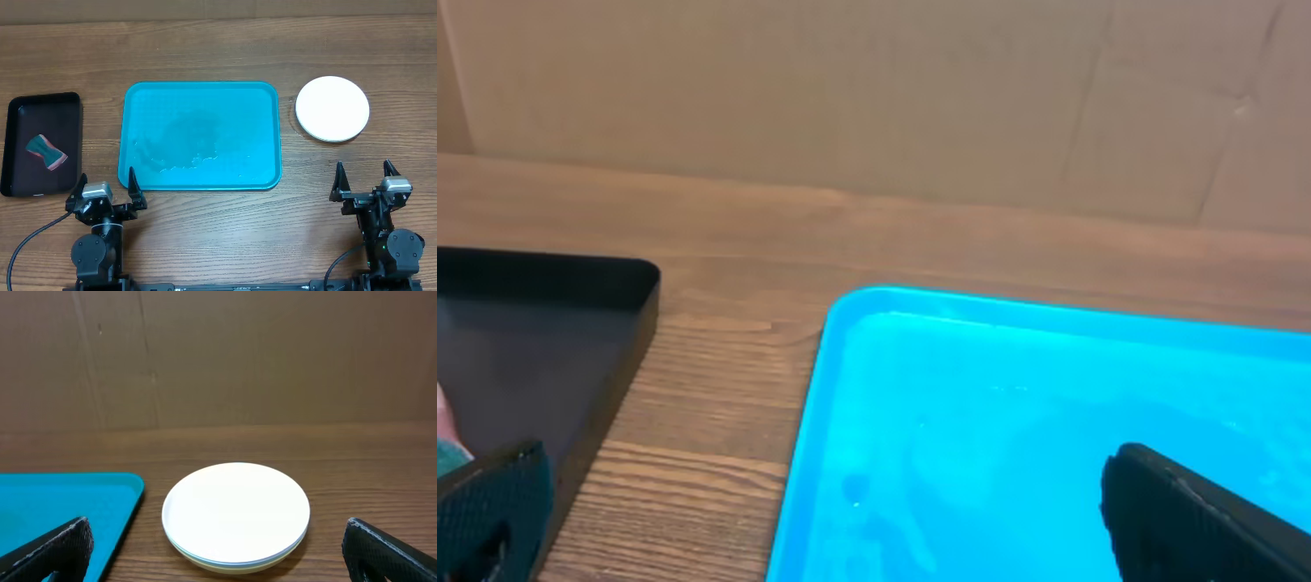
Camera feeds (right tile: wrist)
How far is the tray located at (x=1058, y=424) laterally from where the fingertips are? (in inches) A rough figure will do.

right: 5 in

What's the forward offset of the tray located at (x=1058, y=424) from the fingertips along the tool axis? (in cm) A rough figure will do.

approximately 19 cm

